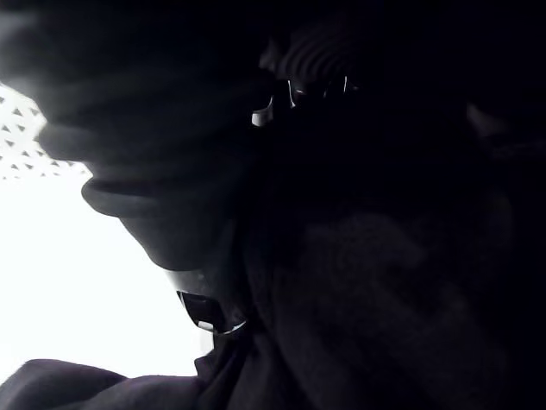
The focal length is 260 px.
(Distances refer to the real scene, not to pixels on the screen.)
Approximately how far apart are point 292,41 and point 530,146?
0.212 ft

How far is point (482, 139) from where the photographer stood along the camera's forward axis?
2.83 inches

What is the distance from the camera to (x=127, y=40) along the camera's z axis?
0.036 meters

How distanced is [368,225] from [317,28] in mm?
48

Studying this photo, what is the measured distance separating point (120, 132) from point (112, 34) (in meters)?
0.014

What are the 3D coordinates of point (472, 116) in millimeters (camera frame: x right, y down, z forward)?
(55, -25, 74)

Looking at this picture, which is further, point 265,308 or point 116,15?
point 265,308

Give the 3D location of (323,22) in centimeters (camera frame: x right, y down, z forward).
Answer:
(1.2, -4.2, 6.2)

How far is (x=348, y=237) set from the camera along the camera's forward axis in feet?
0.198

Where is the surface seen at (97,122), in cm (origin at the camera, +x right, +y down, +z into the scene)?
(-2.8, -1.3, 4.1)

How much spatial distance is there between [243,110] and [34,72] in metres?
0.033

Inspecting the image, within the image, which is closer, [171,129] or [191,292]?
[171,129]

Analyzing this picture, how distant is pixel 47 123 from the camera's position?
46 millimetres

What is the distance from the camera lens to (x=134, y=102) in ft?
0.135

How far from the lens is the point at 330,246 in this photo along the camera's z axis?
0.199ft

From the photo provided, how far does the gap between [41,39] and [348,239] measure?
6.1cm

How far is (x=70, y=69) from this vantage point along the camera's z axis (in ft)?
0.117

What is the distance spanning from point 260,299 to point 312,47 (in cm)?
6.3

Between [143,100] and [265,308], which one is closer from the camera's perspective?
[143,100]

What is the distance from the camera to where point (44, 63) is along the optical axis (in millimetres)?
35

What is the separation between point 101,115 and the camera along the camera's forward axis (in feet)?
0.134
